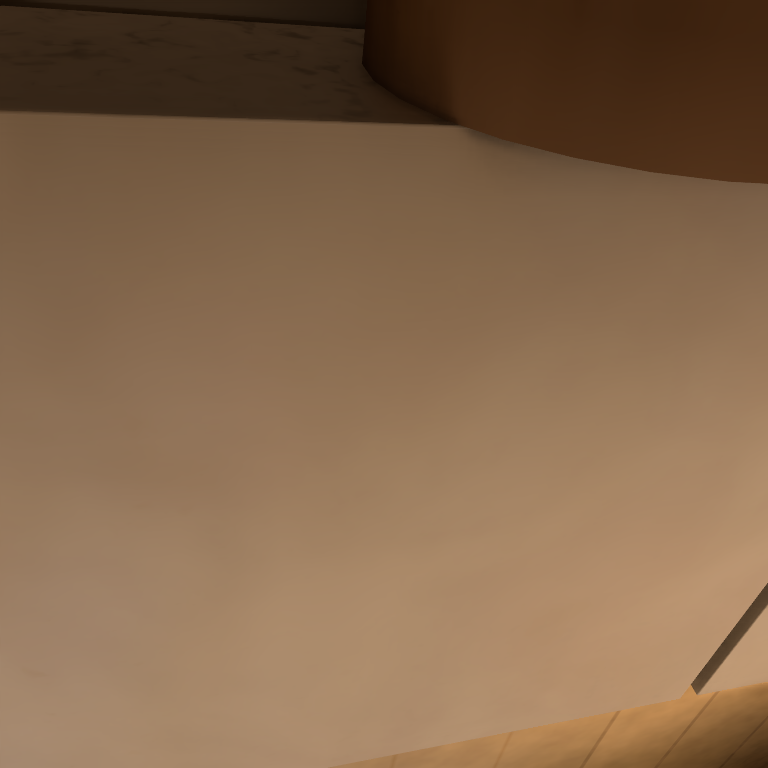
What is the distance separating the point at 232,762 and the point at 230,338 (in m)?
0.658

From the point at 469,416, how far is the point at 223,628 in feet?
1.098

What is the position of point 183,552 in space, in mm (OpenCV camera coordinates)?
(-174, 146, 614)

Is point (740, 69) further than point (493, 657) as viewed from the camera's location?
No

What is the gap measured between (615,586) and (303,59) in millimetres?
659

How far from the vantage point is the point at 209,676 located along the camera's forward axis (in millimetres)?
751

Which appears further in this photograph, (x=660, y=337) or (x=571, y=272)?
(x=660, y=337)

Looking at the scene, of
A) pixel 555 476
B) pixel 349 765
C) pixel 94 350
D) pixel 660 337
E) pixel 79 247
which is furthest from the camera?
pixel 349 765

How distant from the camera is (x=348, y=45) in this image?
0.538 m

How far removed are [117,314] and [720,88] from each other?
37.3 cm

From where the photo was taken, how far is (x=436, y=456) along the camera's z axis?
24.01 inches

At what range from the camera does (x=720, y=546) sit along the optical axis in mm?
825

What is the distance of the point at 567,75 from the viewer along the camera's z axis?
0.381 meters

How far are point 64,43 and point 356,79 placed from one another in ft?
0.629

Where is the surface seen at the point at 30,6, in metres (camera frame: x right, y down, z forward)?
(-0.273, -0.292, 0.547)

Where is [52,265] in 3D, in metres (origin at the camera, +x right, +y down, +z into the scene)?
(-0.198, -0.071, 0.422)

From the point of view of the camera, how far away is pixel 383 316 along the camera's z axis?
50.2 centimetres

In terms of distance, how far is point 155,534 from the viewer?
591mm

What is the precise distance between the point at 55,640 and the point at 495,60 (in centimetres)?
61.1

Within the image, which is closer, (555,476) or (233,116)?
(233,116)

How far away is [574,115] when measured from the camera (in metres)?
0.391

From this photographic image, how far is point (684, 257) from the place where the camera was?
53.1cm

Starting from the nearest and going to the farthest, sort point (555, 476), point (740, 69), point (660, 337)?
point (740, 69)
point (660, 337)
point (555, 476)
